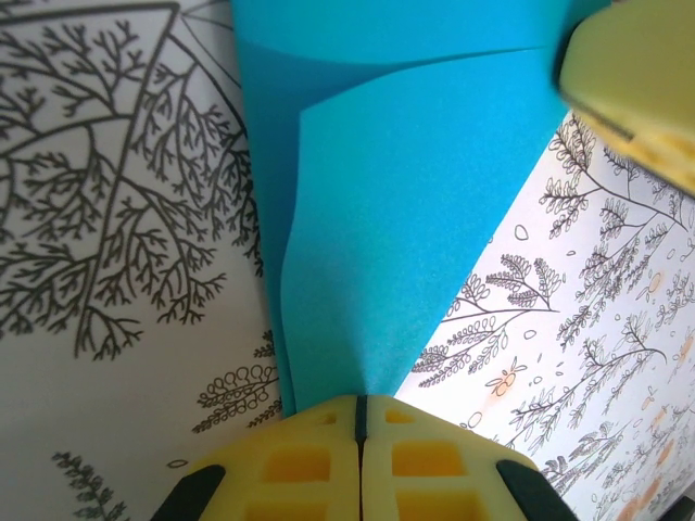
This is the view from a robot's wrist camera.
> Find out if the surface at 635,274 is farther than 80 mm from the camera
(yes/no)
Yes.
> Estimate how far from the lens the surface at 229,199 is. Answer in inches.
2.5 in.
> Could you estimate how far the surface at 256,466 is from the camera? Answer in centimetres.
6.4 cm.
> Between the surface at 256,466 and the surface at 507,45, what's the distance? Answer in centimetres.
8.9 cm.
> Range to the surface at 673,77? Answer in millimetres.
75 mm.
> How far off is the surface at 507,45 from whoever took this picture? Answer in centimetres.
8.3 cm.
